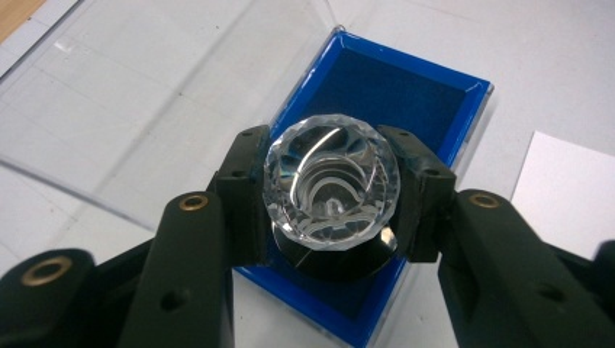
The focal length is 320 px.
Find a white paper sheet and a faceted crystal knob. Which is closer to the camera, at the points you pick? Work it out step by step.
White paper sheet: pixel (564, 192), depth ≈ 14.1 cm
Faceted crystal knob: pixel (331, 173), depth ≈ 10.0 cm
Comparison: 10.0 < 14.1
Answer: faceted crystal knob
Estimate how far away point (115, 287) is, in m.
0.067
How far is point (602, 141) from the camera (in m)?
0.147
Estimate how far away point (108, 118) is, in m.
0.190
